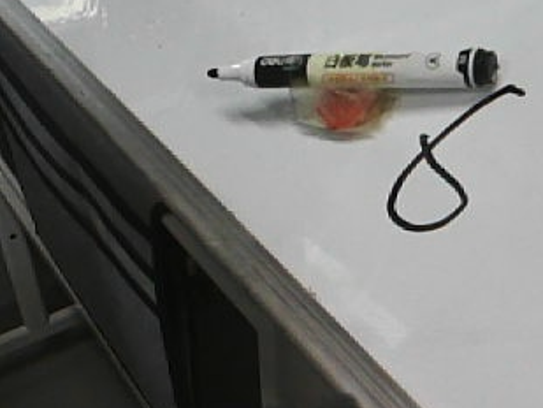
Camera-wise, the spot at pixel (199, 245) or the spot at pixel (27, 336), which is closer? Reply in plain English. In the comparison between the spot at pixel (199, 245) and the spot at pixel (27, 336), the closer to the camera is the spot at pixel (199, 245).
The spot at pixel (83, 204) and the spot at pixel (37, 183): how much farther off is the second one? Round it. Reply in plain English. With the spot at pixel (83, 204) set to zero depth, the spot at pixel (37, 183) sits at 0.12 metres.
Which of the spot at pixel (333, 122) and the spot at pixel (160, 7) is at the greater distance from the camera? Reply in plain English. Out of the spot at pixel (333, 122) and the spot at pixel (160, 7), the one further from the camera is the spot at pixel (160, 7).
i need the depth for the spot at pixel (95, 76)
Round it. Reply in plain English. In this image, the depth of the spot at pixel (95, 76) is roughly 0.51 metres.
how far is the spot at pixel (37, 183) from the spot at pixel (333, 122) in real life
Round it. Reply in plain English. The straight-line distance between the spot at pixel (333, 122) and the spot at pixel (37, 183) is 0.55 metres.
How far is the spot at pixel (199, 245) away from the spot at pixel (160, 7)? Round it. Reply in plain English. The spot at pixel (160, 7) lies at a distance from the spot at pixel (199, 245) of about 0.15 metres.
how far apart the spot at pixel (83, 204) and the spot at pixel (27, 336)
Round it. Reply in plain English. The straight-line distance between the spot at pixel (83, 204) and the spot at pixel (27, 336) is 0.74 metres.
